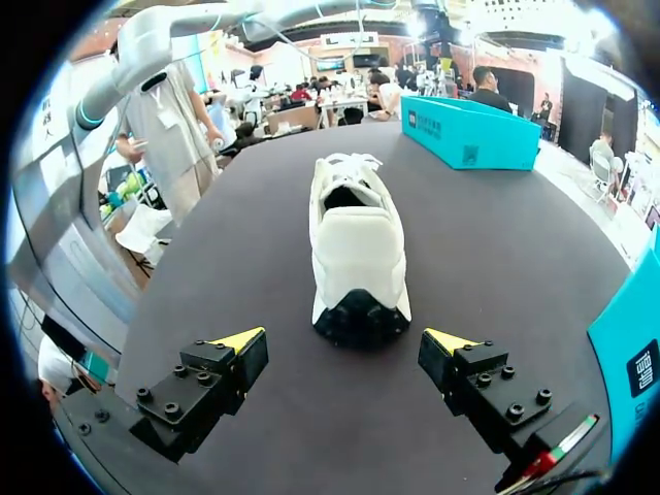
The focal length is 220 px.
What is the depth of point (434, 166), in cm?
43.3
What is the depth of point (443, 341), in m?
0.081
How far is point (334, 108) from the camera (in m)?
2.220
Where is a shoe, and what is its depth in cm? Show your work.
Pixel: (355, 249)
Endpoints: (311, 252), (404, 249)
Size in pixels = sqrt((404 - 311)^2 + (252 - 249)^2) = 93 px
Actual size ≈ 5.5 cm
Depth = focal length * actual size / size in pixels = 220 * 5.5 / 93 = 13.0 cm
